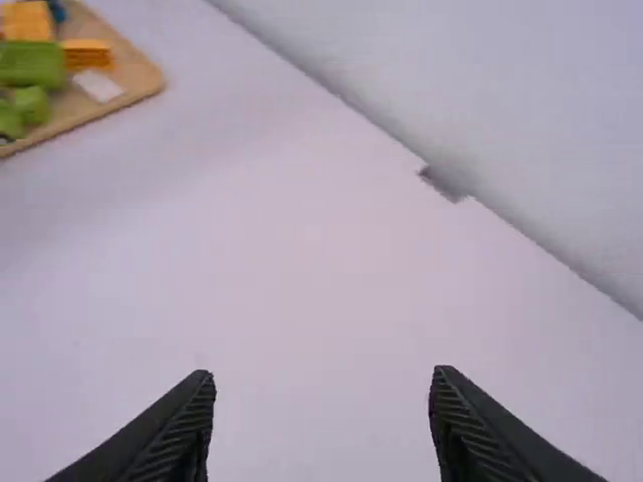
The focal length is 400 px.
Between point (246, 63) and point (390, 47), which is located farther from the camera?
point (246, 63)

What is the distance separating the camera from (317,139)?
530 millimetres

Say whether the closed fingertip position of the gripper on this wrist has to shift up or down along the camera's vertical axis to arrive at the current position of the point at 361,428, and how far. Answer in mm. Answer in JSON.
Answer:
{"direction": "down", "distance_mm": 124}

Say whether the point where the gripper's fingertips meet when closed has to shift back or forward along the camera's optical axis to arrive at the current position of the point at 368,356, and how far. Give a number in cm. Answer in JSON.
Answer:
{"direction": "forward", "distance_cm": 28.2}

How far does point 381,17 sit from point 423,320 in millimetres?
375

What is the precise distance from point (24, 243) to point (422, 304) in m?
0.41

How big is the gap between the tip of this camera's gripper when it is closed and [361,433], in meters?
0.28

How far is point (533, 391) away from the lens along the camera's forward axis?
38.0cm

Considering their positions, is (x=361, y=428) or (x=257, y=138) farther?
(x=257, y=138)

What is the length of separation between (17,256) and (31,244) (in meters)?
0.02

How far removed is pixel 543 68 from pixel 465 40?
9.0 cm

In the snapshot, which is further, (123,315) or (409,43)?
(409,43)

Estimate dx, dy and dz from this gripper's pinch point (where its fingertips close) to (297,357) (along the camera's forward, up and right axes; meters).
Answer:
(0.272, -0.070, -0.024)

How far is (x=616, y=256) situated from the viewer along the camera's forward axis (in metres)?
0.44

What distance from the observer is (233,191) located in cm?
46.3

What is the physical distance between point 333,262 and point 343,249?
0.02 meters

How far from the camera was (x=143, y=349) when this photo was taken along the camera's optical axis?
35.2 cm

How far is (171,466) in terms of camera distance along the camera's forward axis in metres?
0.07

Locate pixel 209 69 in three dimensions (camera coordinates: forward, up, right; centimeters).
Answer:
(58.0, 26.1, -16.8)

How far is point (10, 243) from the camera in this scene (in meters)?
0.39

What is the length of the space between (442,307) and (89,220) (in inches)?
15.17

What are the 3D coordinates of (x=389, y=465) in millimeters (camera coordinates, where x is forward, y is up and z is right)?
(328, -184, 56)

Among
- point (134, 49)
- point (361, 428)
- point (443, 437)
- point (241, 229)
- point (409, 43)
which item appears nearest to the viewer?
point (443, 437)

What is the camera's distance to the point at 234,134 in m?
0.52

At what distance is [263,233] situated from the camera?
0.44 m

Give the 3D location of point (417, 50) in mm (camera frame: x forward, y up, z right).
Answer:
(481, 240, 116)

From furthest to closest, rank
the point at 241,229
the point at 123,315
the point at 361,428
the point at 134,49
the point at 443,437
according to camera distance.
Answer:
the point at 134,49, the point at 241,229, the point at 123,315, the point at 361,428, the point at 443,437
